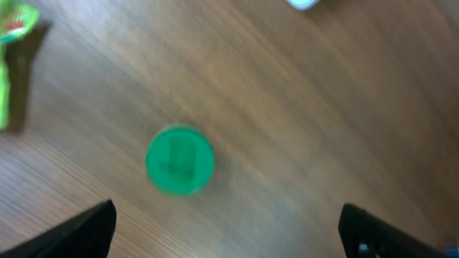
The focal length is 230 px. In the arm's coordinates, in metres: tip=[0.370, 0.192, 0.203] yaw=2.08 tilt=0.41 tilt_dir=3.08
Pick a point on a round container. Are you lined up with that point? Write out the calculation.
Round container: pixel (179, 158)
Spot straight below the gripper: (191, 142)
Offset right in the image: about -0.014 m
Offset up in the image: about -0.019 m
Image right, in the arm's axes = (cos(yaw), sin(yaw)) = (cos(2.08), sin(2.08)) = (-0.487, 0.873)
Image up, in the arm's axes = (-sin(yaw), cos(yaw)) = (-0.873, -0.487)
Move = offset right * image right + offset up * image up = -0.014 * (-0.487, 0.873) + (-0.019) * (-0.873, -0.487) = (0.023, -0.003) m
New position = tip + move = (0.370, 0.192) + (0.023, -0.003) = (0.393, 0.189) m
Distance to move = sqrt(0.023^2 + (-0.003)^2) = 0.023 m
Lined up (within 0.02 m)? 0.023 >= 0.02, so no
